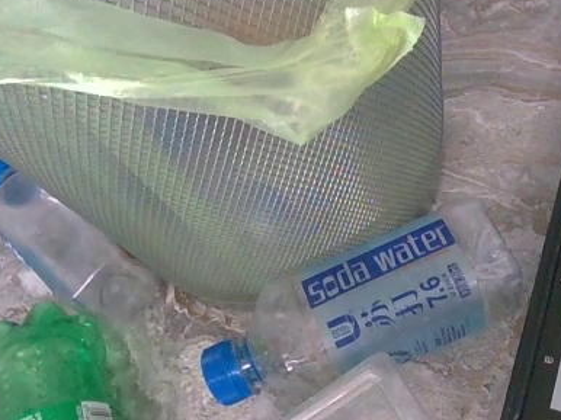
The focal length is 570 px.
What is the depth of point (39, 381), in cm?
28.6
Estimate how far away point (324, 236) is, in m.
0.278
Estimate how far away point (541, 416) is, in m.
0.239
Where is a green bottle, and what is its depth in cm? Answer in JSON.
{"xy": [55, 417], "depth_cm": 27.3}
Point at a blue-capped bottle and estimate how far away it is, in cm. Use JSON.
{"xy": [428, 284], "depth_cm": 26.0}
